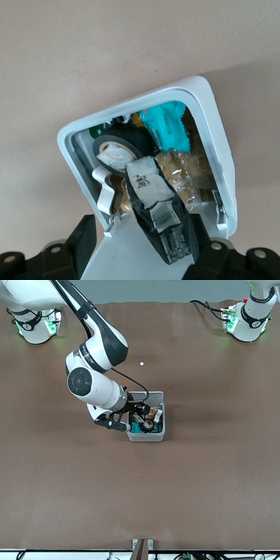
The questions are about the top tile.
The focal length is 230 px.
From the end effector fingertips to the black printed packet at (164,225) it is 1 inch.
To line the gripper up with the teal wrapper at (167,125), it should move 1 inch right and 3 inches up.
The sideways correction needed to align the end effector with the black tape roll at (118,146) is 1 inch left.
